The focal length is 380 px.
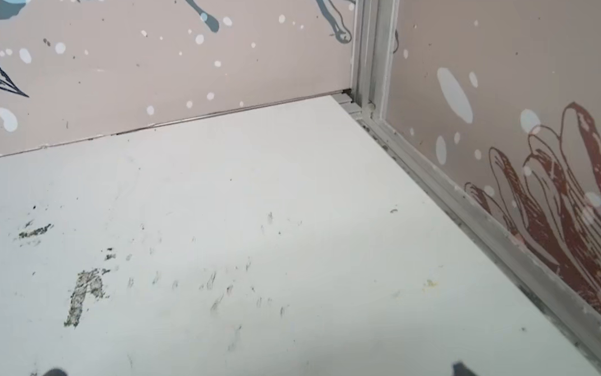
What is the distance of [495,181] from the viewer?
1.220 feet

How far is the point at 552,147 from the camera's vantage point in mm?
310

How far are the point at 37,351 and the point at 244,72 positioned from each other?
0.361 m

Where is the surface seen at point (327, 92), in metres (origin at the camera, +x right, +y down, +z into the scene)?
(0.035, -0.126, 0.534)

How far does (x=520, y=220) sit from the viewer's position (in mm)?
357

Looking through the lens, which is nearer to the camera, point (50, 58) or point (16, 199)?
point (16, 199)

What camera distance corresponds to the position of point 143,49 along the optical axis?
16.76 inches

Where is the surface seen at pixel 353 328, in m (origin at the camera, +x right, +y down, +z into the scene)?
(0.031, 0.081, 0.243)

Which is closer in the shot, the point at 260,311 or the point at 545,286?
the point at 260,311

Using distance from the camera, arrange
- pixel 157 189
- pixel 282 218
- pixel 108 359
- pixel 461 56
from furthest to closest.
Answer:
pixel 461 56 → pixel 157 189 → pixel 282 218 → pixel 108 359

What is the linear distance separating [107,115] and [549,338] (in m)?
0.469

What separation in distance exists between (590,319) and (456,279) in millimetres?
113

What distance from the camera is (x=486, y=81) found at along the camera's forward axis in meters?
0.354

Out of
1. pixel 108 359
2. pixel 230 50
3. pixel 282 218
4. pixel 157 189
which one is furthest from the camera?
pixel 230 50

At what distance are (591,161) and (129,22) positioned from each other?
443 millimetres

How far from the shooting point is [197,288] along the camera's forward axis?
0.859 ft

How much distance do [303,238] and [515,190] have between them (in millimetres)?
196

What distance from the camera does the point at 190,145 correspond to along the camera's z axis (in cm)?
40.4

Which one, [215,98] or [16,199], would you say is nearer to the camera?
[16,199]

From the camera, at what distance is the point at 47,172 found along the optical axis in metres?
0.365

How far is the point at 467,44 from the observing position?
1.198ft

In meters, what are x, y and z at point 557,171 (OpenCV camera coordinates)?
(0.193, -0.013, 0.311)

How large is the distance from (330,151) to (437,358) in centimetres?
21.1
